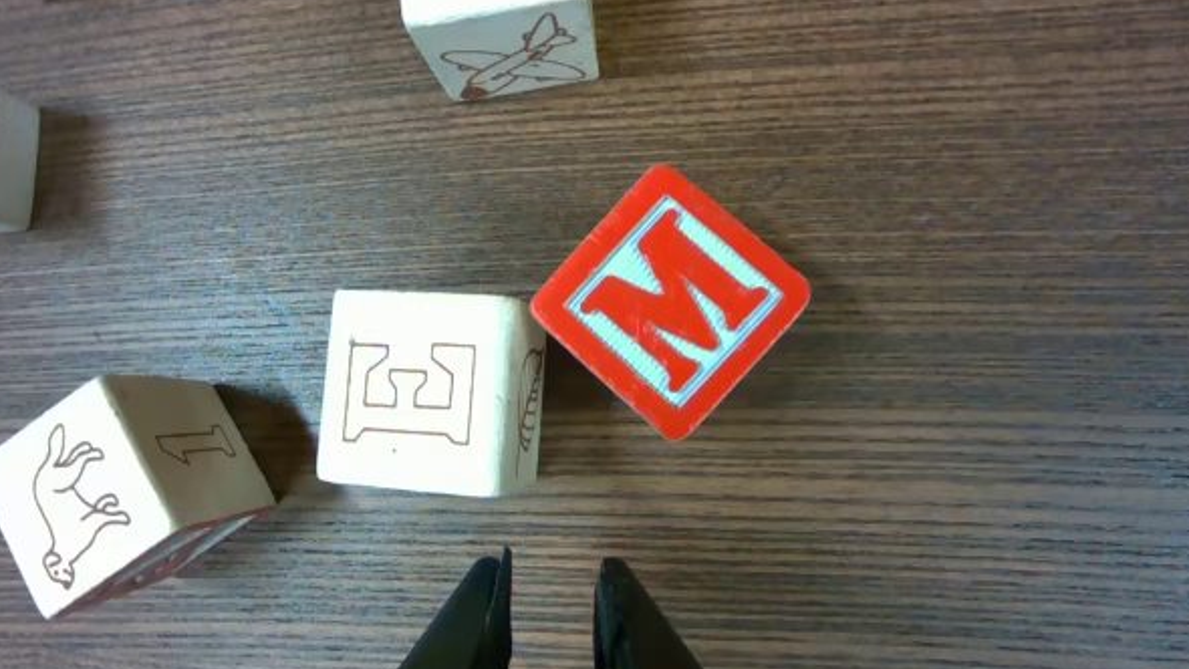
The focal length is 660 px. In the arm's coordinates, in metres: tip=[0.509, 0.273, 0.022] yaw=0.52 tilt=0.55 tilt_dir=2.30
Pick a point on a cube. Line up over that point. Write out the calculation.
Cube: at (121, 484)
Going straight down, the gripper lands at: (571, 549)
Gap right in the picture ≈ -0.071 m
Gap up in the picture ≈ 0.013 m
Picture right, in the arm's axes = (cos(yaw), sin(yaw)) = (cos(0.52), sin(0.52)) = (0.868, 0.497)
Picture up, in the arm's axes = (-sin(yaw), cos(yaw)) = (-0.497, 0.868)
Move = gap right × picture right + gap up × picture up = -0.071 × (0.868, 0.497) + 0.013 × (-0.497, 0.868) = (-0.068, -0.024) m
Target = tip + move = (0.509, 0.273) + (-0.068, -0.024) = (0.441, 0.249) m
Length of the move = √((-0.068)² + (-0.024)²) = 0.072 m
Lined up before the move (within 0.02 m)? 0.072 ≥ 0.02, so no
